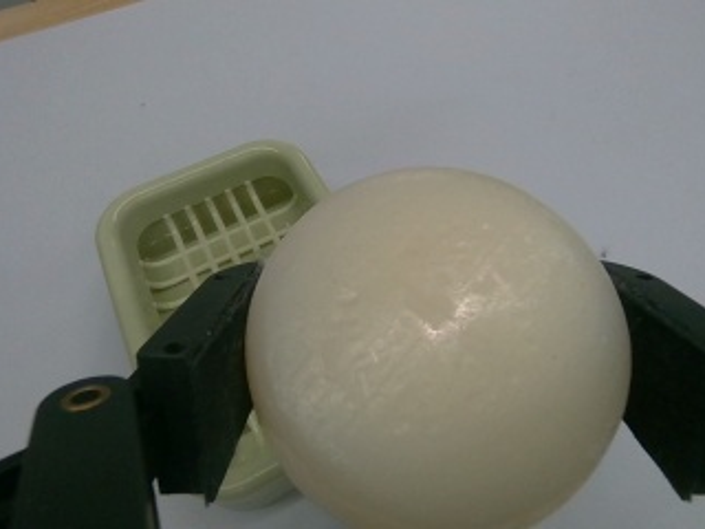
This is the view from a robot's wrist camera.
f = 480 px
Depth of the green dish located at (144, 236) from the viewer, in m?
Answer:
Approximately 0.193m.
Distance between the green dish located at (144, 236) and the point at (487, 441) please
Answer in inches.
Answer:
Approximately 6.6in.
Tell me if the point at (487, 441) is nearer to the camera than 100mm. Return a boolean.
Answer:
True
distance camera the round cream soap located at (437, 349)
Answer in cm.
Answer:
Looks like 6.7cm.
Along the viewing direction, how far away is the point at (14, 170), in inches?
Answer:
Maybe 9.4in.
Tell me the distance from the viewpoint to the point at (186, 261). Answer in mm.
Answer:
Somewhere near 191mm.
